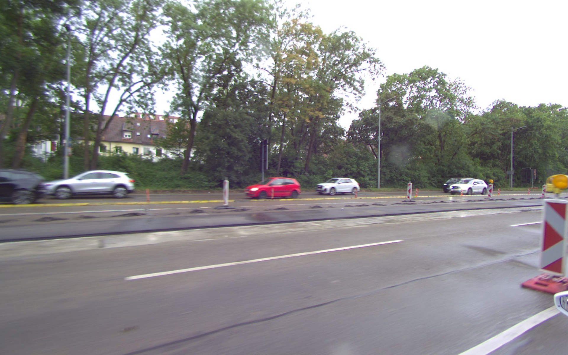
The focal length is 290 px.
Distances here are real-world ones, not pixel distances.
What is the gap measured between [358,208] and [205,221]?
7.38m

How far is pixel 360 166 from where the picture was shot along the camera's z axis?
106 ft

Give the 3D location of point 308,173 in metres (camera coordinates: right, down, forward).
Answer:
(2.38, -0.66, 31.28)

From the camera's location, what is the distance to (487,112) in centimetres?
4055

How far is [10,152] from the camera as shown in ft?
63.7

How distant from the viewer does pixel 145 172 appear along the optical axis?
78.3 feet

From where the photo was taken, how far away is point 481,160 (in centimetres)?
5156

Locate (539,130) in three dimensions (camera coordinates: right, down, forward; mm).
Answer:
(47192, -8767, 54283)

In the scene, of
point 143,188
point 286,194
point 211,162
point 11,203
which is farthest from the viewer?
point 211,162

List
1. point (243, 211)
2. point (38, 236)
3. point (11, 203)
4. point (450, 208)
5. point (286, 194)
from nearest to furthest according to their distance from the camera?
1. point (38, 236)
2. point (243, 211)
3. point (11, 203)
4. point (450, 208)
5. point (286, 194)

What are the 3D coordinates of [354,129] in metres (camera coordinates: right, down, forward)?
(8.70, -6.17, 37.16)

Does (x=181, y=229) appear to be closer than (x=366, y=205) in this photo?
Yes

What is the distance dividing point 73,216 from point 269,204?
8.03 metres

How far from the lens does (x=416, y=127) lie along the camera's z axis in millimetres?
33105

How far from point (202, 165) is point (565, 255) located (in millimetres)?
23199

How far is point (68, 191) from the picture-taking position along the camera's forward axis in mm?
16313

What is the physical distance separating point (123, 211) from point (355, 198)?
45.1 ft

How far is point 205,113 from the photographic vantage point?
25.8 m

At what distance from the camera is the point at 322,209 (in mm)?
12457

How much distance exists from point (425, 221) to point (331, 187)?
1546 centimetres

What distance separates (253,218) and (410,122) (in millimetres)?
28833

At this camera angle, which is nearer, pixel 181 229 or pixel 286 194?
pixel 181 229

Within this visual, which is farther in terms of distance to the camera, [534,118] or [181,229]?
[534,118]
